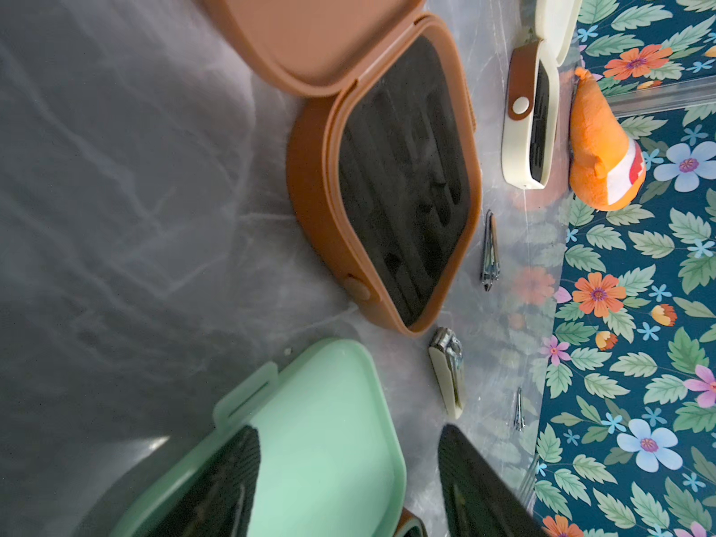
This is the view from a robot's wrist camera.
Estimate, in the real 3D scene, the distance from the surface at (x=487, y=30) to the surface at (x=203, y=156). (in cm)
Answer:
22.4 cm
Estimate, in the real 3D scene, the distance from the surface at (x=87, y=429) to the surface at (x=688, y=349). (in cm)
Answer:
82.9 cm
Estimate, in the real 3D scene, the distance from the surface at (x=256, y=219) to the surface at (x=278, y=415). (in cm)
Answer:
6.4 cm
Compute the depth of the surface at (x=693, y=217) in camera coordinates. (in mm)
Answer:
558 mm
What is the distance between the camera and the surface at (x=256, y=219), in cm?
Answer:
9.3 cm
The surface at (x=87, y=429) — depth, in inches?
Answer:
2.6 in
